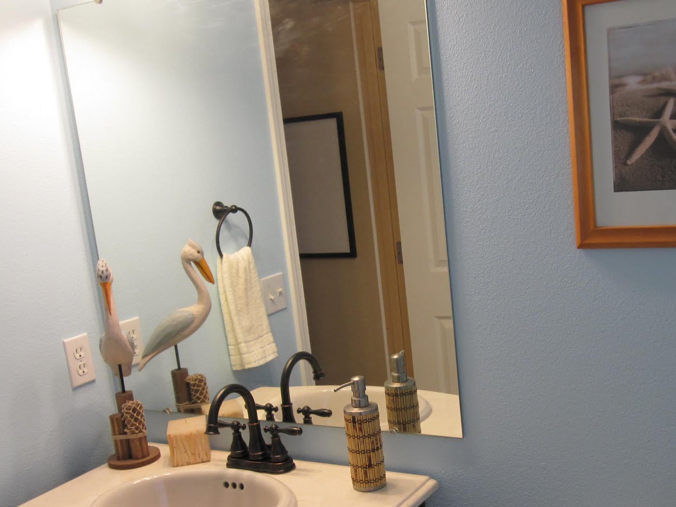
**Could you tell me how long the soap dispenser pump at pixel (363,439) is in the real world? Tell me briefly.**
Estimated 0.2 m.

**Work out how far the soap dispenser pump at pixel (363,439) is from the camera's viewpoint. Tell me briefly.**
Its depth is about 2.0 m.

